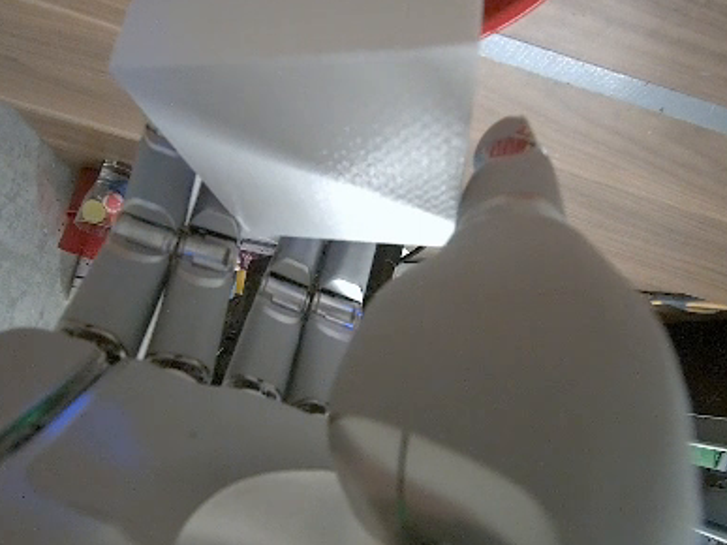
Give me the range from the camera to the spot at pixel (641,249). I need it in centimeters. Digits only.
49.0
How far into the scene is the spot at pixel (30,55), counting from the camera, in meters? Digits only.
0.338
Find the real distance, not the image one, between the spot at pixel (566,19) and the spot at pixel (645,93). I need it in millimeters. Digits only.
81
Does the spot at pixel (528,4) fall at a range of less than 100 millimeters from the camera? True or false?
false
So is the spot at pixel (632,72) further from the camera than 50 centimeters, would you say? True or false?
false
